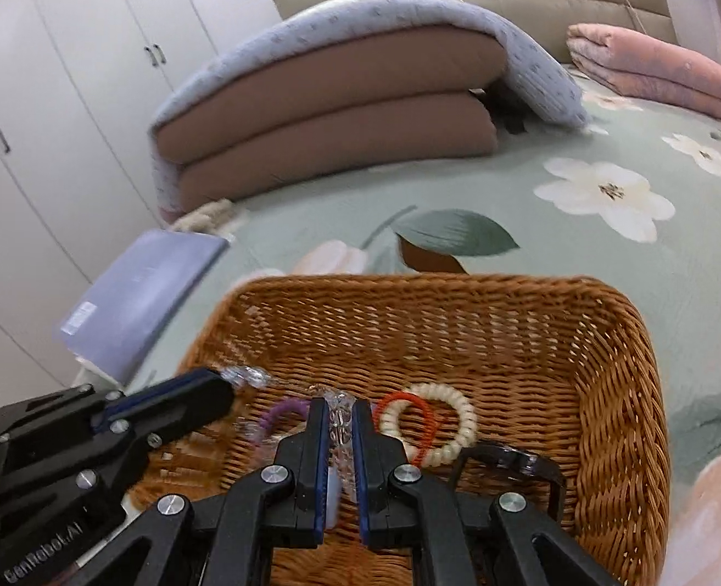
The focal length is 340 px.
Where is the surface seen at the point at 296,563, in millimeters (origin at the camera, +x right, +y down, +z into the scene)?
(-30, 131, 123)

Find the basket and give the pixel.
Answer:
[616,351]

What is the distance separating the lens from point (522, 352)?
18.9 cm

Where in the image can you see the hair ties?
(428, 417)

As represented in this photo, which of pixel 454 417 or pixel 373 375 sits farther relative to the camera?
pixel 373 375

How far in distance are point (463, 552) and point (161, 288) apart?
0.45 metres

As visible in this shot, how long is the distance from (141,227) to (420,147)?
1.15 metres

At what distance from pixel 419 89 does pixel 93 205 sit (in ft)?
3.73

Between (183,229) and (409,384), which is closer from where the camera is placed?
(409,384)

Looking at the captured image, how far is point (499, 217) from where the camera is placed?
33.1cm

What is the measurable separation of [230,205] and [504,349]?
0.49 metres

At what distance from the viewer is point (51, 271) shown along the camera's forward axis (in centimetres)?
75.0

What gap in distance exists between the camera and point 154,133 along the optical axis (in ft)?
1.65

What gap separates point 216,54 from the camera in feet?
4.69

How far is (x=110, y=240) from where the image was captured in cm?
98.0

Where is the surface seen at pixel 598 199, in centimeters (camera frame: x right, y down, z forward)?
(27.7, -11.4, 31.0)

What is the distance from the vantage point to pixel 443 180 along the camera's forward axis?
1.386 ft

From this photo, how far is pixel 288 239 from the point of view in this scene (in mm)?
418

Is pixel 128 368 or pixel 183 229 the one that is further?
pixel 183 229

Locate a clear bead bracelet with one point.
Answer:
(341, 424)
